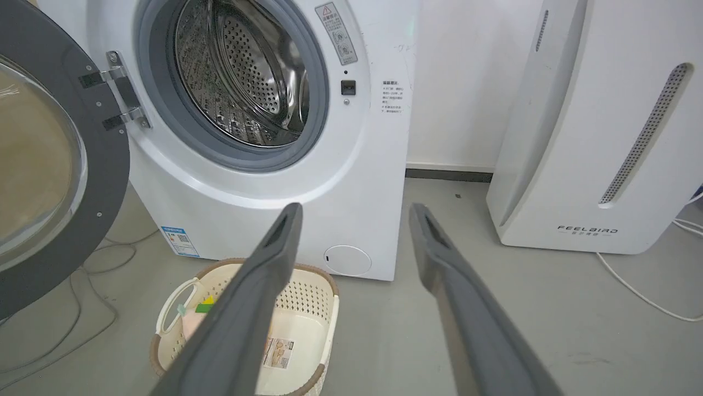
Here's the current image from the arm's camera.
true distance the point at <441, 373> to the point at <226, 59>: 96.0cm
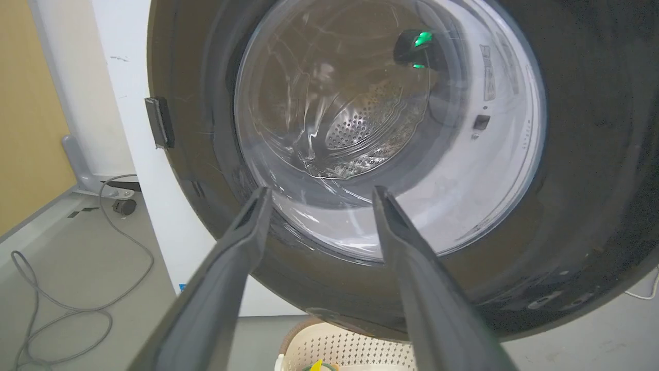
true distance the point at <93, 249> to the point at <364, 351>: 79.5cm
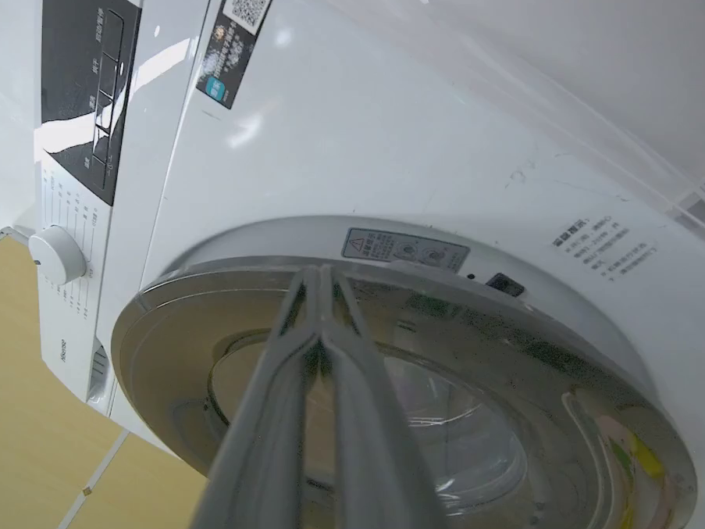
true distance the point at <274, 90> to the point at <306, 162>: 4.4cm
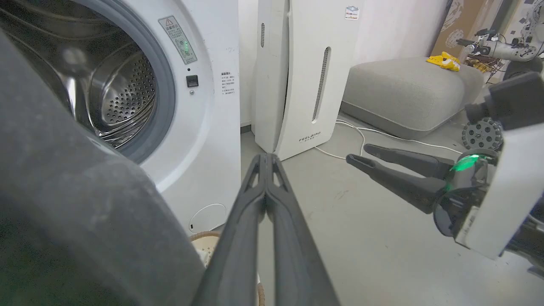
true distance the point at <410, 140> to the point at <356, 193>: 59.6cm
